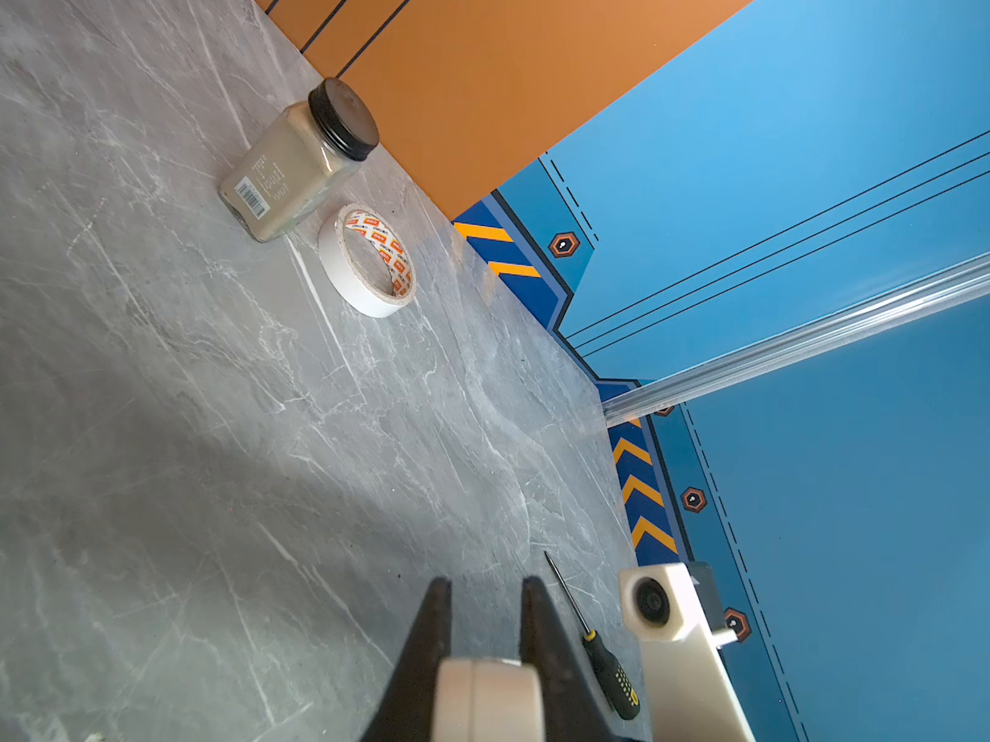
Q1. What length does the jar have? (in mm) A rough figure will do.
A1. 110

Q2. Estimate depth: the jar. (in mm) A rough figure will do.
A2. 245

